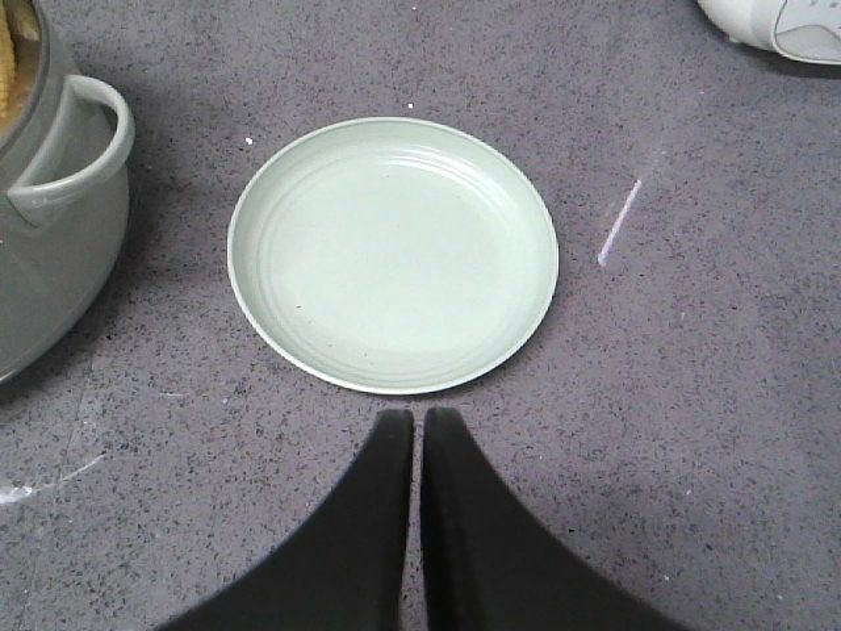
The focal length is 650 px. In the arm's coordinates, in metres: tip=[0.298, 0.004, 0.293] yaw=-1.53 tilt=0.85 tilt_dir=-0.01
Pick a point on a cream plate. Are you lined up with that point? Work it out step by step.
Cream plate: at (392, 249)
Going straight down, the gripper lands at: (382, 572)
Error right in the picture ≈ 0.000 m
Error up in the picture ≈ 0.187 m
Picture right, in the arm's axes = (cos(yaw), sin(yaw)) = (cos(-1.53), sin(-1.53)) = (0.041, -0.999)
Picture up, in the arm's axes = (-sin(yaw), cos(yaw)) = (0.999, 0.041)
Move = error right × picture right + error up × picture up = 0.000 × (0.041, -0.999) + 0.187 × (0.999, 0.041) = (0.187, 0.008) m
New position = tip + move = (0.298, 0.004) + (0.187, 0.008) = (0.485, 0.012) m
Length of the move = √(0.187² + 0.008²) = 0.187 m
Lined up (within 0.02 m)? 0.187 ≥ 0.02, so no
